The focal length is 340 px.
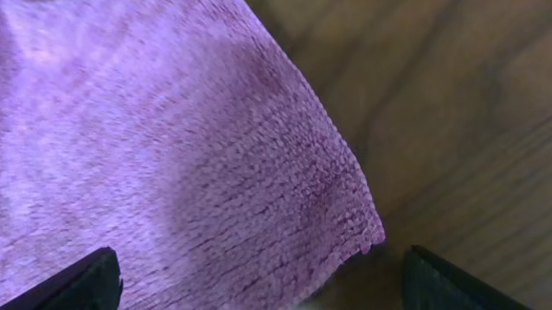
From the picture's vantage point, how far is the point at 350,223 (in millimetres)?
103

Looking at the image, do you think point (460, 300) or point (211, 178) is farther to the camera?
point (211, 178)

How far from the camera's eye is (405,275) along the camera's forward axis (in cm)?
9.8

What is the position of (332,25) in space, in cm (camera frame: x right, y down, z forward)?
(1.9, -4.5, 11.8)

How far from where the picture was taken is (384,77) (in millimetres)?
110

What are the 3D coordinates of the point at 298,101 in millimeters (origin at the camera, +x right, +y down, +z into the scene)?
(7, -18, 114)

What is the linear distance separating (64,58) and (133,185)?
6.1cm

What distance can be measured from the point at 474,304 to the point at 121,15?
0.141 meters

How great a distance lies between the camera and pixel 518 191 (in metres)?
0.096

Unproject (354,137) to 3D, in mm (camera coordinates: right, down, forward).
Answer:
(25, -6, 110)

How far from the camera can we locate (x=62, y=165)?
0.133 metres

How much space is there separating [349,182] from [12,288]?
14.3cm

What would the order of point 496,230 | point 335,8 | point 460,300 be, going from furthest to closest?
point 335,8, point 496,230, point 460,300

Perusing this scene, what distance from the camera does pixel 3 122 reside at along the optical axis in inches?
5.50

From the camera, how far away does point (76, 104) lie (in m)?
0.132

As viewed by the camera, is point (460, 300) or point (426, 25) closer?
point (460, 300)

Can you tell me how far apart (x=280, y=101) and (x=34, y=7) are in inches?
4.45

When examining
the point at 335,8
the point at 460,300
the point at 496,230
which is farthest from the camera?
the point at 335,8

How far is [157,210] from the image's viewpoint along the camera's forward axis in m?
0.122

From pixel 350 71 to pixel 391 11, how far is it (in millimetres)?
24

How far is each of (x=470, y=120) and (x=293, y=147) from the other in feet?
0.171

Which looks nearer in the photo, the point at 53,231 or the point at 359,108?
the point at 359,108

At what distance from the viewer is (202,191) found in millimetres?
119
